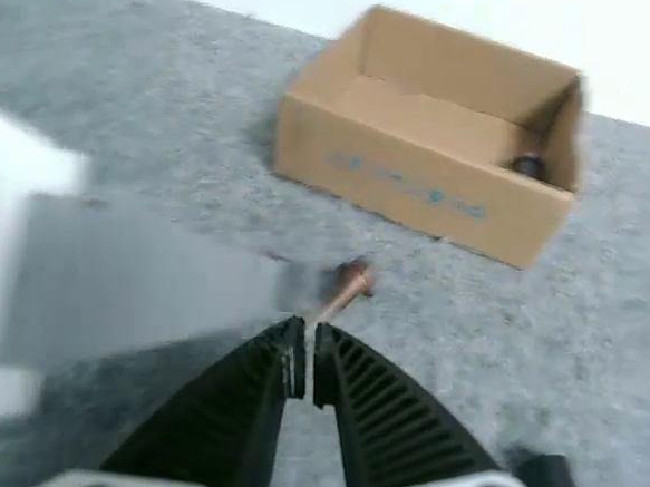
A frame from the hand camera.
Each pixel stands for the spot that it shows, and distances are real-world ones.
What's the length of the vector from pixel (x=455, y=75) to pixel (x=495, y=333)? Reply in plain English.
The Euclidean distance from pixel (x=455, y=75) to pixel (x=495, y=333) measures 20.6 cm.
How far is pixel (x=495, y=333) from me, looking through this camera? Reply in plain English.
In camera coordinates, pixel (x=495, y=333) has a depth of 23.0 cm.
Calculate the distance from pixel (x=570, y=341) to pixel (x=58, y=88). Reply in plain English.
Pixel (x=570, y=341) and pixel (x=58, y=88) sit about 32.4 cm from each other.
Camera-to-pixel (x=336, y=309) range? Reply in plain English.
From the lens, pixel (x=336, y=309) is about 22.2 cm away.
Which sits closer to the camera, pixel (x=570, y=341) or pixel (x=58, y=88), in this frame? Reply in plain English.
In the comparison between pixel (x=570, y=341) and pixel (x=58, y=88), the closer to the camera is pixel (x=570, y=341).
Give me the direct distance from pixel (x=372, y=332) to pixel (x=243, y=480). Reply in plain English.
A straight line from pixel (x=372, y=332) to pixel (x=243, y=480) would be 14.7 cm long.
